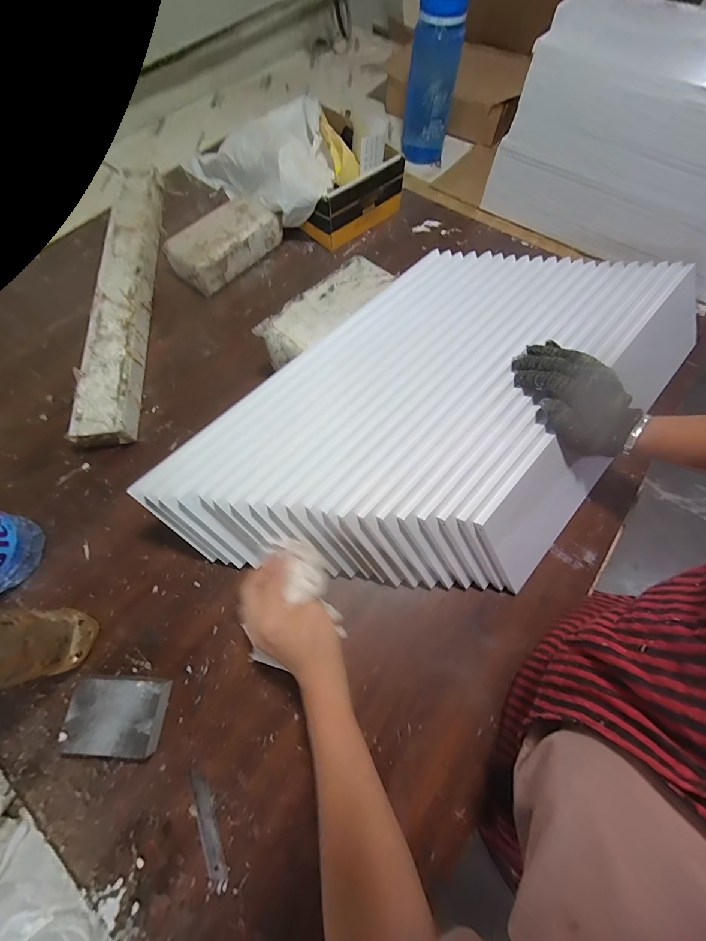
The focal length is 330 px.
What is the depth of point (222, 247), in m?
0.616
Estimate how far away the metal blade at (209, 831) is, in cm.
35.2
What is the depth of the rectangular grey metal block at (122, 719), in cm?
37.4
